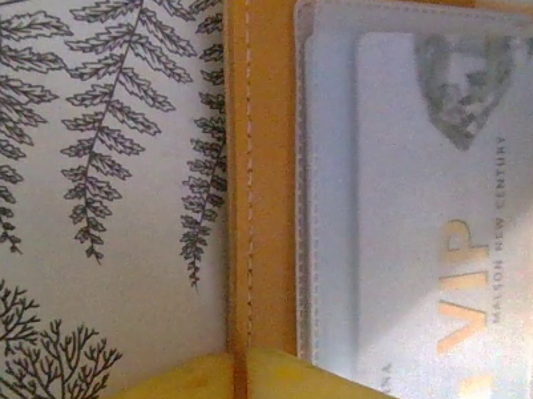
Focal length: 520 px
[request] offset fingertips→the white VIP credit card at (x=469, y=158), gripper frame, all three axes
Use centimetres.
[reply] right by 4.6, up by 3.1, forward by 2.7
